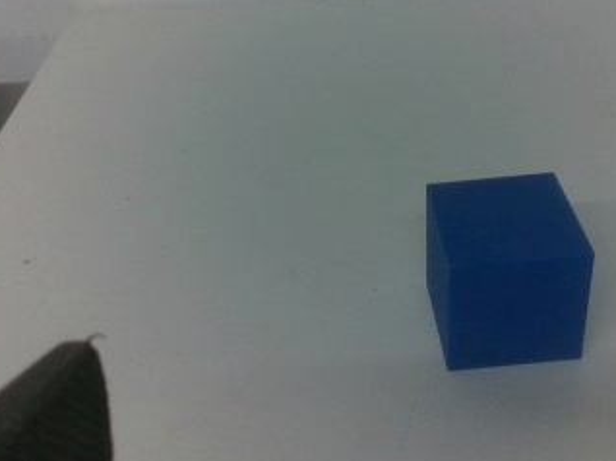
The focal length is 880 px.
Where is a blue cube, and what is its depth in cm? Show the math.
Position in the image: (508, 270)
Endpoints: (502, 177), (519, 364)
Size in pixels = √((519 - 502)² + (364 - 177)²) = 188 px
True size ≈ 6.8 cm
Depth = focal length × true size / size in pixels = 880 × 6.8 / 188 = 31.8 cm
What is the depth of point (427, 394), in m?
0.313
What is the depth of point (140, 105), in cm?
50.2
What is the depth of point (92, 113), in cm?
49.7
